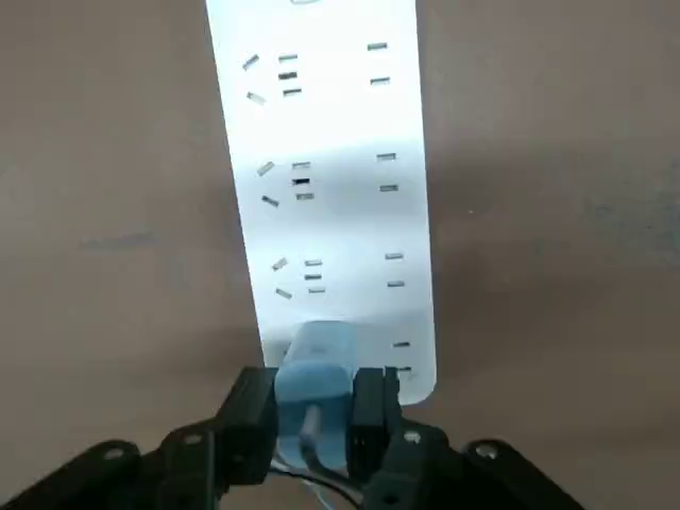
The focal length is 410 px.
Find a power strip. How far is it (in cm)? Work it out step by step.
Location: (323, 192)
Edges: (238, 206), (426, 195)
Apparent size = sqrt((426 - 238)**2 + (206 - 195)**2) = 188 px
Physical size ~ 7.9 cm
Depth = focal length * physical size / apparent size = 410 * 7.9 / 188 = 17.2 cm
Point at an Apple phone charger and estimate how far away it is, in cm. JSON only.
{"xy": [315, 381], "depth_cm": 13.3}
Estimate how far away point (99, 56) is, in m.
0.184
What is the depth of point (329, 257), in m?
0.179
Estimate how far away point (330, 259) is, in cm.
17.9
